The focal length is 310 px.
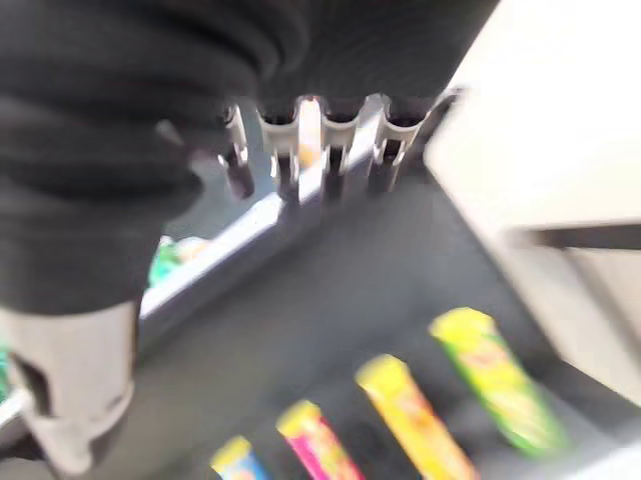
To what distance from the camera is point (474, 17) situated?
0.06 meters

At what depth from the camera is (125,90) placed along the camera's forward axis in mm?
48

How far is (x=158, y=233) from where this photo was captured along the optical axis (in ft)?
0.23

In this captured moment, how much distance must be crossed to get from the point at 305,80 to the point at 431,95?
3.1 centimetres

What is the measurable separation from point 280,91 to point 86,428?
0.10 m

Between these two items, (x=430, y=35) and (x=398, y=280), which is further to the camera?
(x=398, y=280)

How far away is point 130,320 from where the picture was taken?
80 millimetres

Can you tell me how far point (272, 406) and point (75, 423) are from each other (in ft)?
1.79

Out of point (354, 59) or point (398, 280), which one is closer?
point (354, 59)

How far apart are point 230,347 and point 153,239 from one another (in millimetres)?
538

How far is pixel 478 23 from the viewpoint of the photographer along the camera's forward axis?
6.2cm

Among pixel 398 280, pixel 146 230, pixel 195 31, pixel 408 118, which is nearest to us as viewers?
pixel 195 31

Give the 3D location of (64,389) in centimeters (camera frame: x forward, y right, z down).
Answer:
(7.7, -5.9, 3.3)

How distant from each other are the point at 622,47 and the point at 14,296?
1.251 feet

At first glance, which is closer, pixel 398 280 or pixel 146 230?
pixel 146 230

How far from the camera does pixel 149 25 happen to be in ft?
0.14

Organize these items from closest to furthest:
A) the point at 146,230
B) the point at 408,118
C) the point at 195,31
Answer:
the point at 195,31 < the point at 146,230 < the point at 408,118

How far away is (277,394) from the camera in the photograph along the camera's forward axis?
1.885ft

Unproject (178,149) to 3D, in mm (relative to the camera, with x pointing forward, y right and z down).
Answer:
(60, -24, -20)

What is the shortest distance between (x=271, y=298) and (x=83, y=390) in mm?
480

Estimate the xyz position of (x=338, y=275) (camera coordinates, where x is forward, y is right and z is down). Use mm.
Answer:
(550, 57, 35)

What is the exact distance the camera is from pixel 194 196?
6.8 centimetres

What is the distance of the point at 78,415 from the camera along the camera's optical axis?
3.24 inches
